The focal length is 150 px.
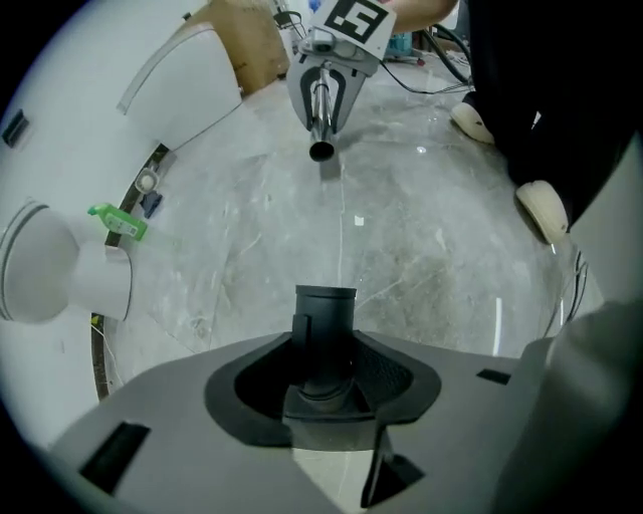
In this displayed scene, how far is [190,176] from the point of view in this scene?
380 mm

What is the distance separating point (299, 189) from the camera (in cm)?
22.8

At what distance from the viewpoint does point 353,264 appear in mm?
175

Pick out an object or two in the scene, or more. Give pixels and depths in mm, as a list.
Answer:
- floor nozzle [325, 322]: 98 mm

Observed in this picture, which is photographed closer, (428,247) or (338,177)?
(428,247)

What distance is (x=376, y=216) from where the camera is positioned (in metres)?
0.18

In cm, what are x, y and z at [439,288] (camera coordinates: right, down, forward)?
(13.1, 3.3, 14.4)

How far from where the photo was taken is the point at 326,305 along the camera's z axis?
0.339 feet

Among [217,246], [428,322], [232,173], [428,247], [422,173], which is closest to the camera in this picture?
[428,322]

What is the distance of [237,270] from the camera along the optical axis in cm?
21.1

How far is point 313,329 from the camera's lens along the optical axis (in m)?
0.10

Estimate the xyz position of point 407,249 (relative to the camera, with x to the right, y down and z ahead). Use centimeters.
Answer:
(10.0, -1.1, 16.5)

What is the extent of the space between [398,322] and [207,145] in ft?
2.67

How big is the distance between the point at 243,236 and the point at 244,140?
1.132 feet

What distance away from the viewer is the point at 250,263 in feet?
0.68

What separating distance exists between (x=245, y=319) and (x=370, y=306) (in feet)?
0.53

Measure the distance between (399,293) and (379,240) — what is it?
0.07 meters

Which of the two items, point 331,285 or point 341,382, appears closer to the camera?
point 341,382
